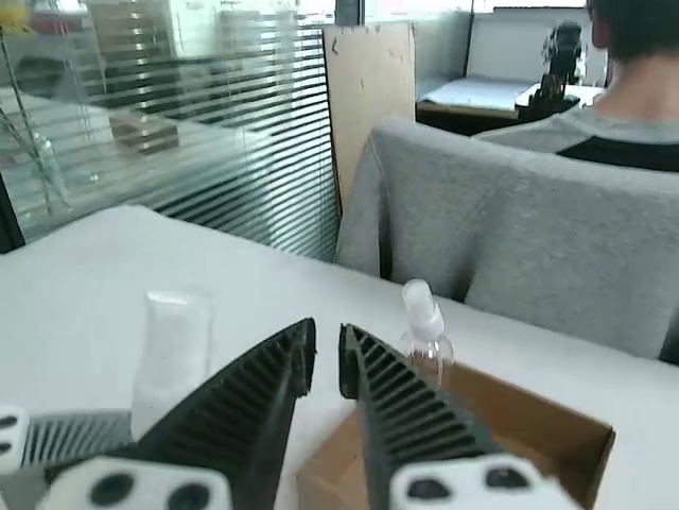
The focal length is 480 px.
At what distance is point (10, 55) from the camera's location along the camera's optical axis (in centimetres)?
59.7

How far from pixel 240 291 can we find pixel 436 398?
0.477 metres

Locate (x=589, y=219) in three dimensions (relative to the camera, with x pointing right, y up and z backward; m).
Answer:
(0.228, 0.034, -0.457)

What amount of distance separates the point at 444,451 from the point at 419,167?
45.8cm

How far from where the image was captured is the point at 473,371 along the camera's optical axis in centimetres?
37.8

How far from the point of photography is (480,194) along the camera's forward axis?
1.641ft

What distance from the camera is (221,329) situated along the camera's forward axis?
1.616 ft

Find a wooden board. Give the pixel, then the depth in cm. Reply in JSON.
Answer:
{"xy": [371, 96], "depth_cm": 103.3}

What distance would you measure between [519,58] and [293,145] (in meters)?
1.013

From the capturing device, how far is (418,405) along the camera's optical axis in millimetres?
97

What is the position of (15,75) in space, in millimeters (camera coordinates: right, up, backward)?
(-428, 229, -609)

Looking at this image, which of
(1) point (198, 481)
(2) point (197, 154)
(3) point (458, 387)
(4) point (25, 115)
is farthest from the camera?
(2) point (197, 154)

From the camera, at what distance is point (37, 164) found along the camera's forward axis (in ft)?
2.159

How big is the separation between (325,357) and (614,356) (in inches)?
11.54

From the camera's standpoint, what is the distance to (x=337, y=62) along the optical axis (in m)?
0.937

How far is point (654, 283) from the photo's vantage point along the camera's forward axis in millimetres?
454

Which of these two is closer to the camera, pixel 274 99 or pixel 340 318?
pixel 340 318

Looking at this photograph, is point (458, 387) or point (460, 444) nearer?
point (460, 444)
